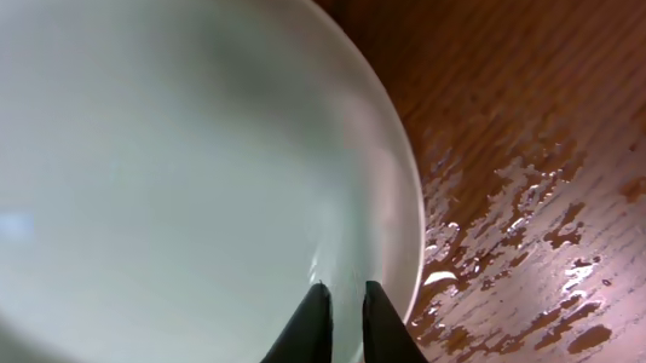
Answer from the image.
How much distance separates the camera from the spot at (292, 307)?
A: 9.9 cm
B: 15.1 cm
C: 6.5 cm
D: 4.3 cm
B

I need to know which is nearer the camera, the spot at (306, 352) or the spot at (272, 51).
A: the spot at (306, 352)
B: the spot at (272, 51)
A

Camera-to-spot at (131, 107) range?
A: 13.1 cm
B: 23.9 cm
A

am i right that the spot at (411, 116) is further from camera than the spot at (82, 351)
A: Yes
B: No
B

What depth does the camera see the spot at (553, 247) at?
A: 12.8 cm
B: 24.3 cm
A

